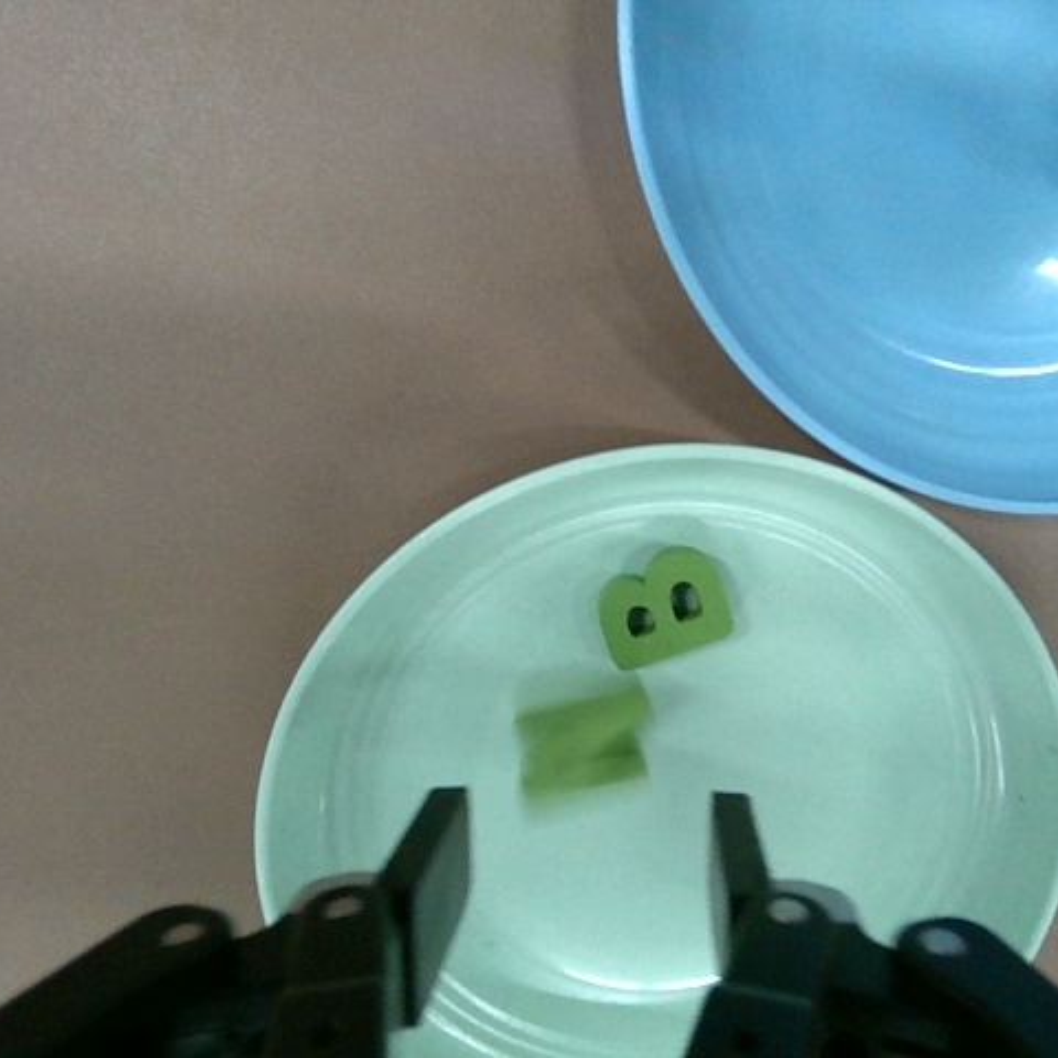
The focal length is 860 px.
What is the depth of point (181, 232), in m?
0.185
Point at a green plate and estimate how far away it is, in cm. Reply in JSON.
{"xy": [882, 699], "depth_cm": 22.0}
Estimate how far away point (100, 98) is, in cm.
17.8
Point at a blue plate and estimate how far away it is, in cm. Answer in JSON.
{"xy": [1028, 270], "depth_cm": 20.0}
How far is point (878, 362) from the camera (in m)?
0.199
